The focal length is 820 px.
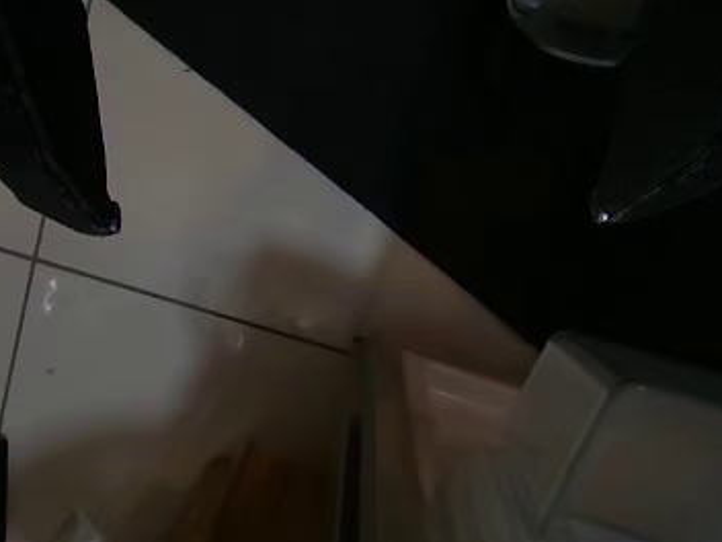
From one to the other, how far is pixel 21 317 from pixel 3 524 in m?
0.208

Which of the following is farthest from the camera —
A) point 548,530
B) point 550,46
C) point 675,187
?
point 550,46

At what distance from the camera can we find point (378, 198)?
68.3 centimetres

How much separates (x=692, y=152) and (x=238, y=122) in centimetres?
60.3

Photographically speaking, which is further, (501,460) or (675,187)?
(501,460)

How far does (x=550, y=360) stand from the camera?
348 mm

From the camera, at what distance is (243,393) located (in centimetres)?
71.4

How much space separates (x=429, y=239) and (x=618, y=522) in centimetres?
39.3

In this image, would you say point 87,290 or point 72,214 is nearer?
point 72,214

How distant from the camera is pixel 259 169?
0.677m

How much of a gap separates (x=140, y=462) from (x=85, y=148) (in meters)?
0.682

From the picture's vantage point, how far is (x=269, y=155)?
67.5 centimetres

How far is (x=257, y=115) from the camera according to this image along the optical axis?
66.9 cm

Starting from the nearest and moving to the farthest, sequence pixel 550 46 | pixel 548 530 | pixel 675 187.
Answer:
pixel 675 187 < pixel 548 530 < pixel 550 46

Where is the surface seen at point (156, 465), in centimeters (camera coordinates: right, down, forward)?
(-18.9, 18.0, 72.6)

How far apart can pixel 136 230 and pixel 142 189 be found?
0.036 metres

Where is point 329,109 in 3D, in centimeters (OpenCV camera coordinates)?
(-2.7, -13.0, 67.0)

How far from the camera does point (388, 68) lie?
66.4 cm

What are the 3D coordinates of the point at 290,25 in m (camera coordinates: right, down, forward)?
(-0.058, -0.195, 0.657)

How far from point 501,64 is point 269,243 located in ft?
0.774

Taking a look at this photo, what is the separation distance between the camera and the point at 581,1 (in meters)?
0.639

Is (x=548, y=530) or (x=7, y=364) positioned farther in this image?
(x=7, y=364)

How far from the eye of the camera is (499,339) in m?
0.706
